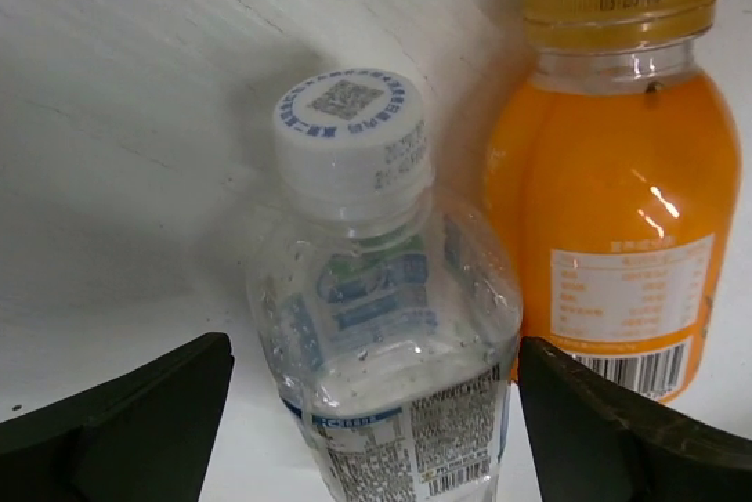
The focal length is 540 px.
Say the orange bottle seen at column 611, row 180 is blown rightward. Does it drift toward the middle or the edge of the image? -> The edge.
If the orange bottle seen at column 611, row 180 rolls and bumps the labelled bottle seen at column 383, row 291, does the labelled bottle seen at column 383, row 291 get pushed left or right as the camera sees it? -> Left.
